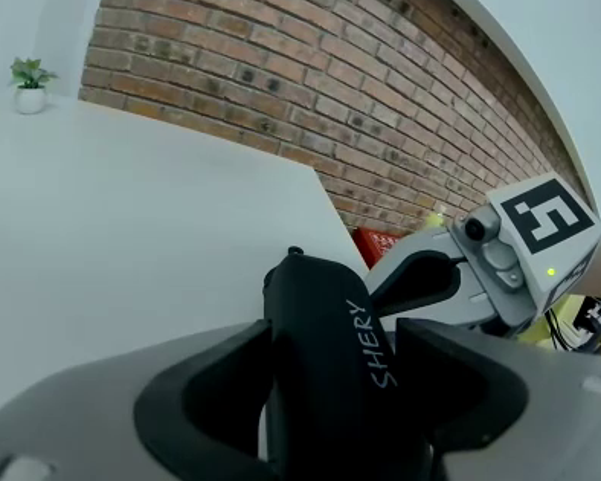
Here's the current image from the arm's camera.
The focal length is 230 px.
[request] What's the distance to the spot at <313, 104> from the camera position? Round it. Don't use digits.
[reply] Sixty-two centimetres
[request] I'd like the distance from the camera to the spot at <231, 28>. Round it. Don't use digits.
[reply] Forty-six centimetres
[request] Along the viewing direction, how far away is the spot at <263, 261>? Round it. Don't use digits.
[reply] Twenty-two centimetres
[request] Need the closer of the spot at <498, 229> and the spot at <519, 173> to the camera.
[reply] The spot at <498, 229>
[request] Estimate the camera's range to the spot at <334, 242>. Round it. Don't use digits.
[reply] Twenty-nine centimetres
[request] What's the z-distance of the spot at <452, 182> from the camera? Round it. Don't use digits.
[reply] Eighty-seven centimetres
